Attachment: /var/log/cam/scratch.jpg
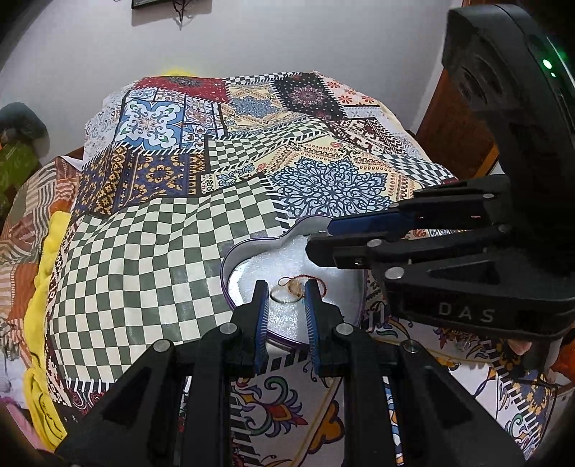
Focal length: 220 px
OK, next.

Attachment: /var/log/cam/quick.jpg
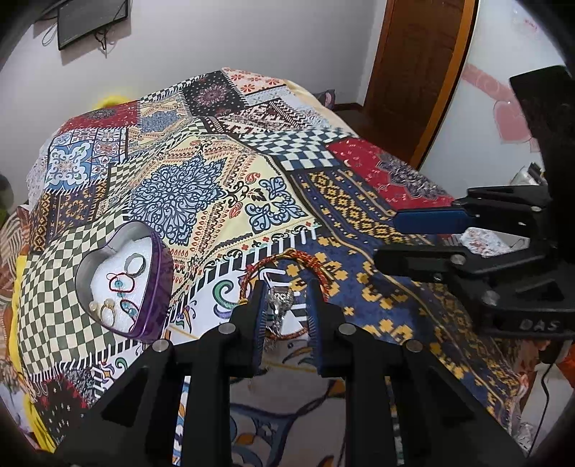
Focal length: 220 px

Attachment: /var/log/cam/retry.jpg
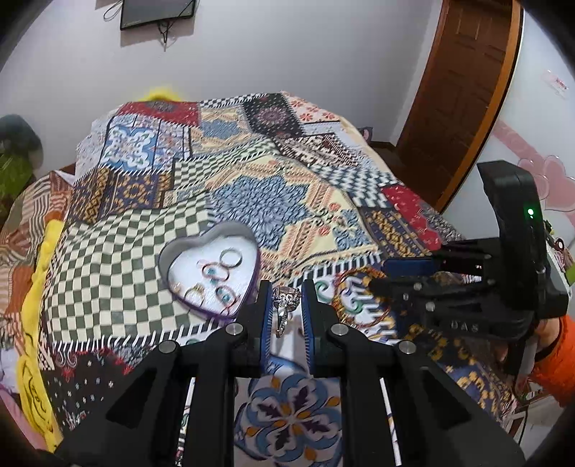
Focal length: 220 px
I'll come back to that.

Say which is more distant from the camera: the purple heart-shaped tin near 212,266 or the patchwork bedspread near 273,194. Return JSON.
{"answer": "patchwork bedspread"}
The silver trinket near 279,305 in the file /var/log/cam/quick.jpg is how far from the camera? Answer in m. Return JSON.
{"answer_m": 0.136}
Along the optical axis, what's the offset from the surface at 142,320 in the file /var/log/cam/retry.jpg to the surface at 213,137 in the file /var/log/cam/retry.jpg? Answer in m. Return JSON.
{"answer_m": 0.329}
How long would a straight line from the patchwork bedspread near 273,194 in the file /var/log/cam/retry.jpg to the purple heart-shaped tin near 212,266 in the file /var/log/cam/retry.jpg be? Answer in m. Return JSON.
{"answer_m": 0.133}
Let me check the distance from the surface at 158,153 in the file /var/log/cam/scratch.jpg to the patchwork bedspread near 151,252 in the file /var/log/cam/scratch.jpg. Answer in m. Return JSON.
{"answer_m": 0.203}
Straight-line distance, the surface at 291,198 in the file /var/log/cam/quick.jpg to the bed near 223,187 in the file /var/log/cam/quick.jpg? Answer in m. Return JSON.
{"answer_m": 0.066}
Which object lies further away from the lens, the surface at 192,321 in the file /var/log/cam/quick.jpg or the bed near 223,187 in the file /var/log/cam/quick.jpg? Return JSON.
{"answer": "bed near 223,187 in the file /var/log/cam/quick.jpg"}
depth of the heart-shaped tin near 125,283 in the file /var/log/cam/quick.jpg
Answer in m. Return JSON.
{"answer_m": 0.141}
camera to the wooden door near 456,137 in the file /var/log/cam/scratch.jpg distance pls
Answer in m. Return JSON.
{"answer_m": 1.313}
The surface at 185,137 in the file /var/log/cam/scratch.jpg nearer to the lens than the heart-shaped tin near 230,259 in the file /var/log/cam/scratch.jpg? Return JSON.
{"answer": false}
